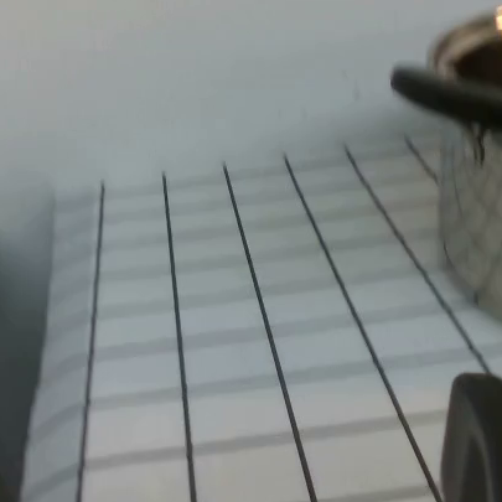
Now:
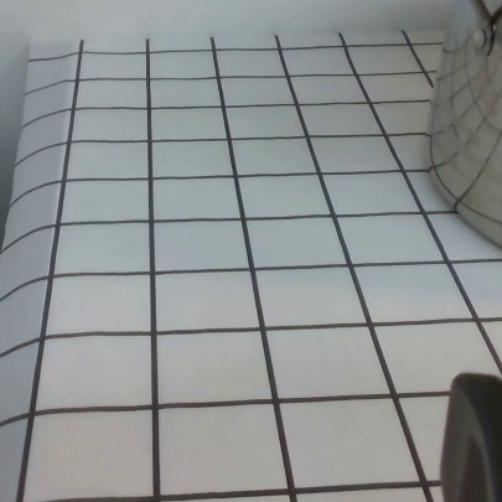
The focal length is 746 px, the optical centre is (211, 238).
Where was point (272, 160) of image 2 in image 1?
[290, 279]
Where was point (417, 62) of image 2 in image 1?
[423, 167]
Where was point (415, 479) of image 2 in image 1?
out of view
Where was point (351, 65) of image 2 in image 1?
[360, 176]
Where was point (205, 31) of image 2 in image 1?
[217, 160]
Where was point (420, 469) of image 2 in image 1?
out of view
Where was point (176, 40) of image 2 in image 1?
[187, 173]
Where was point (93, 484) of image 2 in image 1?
out of view
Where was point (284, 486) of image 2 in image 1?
out of view
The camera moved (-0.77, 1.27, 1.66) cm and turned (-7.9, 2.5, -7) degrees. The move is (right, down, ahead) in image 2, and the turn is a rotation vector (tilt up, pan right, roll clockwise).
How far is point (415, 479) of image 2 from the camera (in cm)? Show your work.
In image 1: out of view, so can't triangulate
Depth by eye ≈ 28.3 cm
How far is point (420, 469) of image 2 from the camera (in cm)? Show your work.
In image 1: out of view, so can't triangulate
Depth by eye ≈ 28.6 cm
